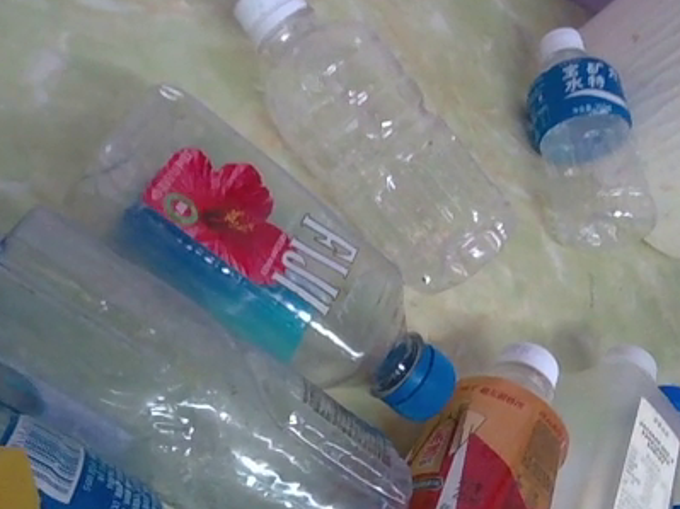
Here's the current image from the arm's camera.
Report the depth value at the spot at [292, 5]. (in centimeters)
29.9 centimeters

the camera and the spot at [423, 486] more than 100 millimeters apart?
Yes

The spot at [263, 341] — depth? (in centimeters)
22.8 centimeters

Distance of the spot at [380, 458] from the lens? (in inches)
8.9 inches

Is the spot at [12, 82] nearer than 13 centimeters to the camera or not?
No

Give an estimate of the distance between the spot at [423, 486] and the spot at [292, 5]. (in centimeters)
21.1 centimeters

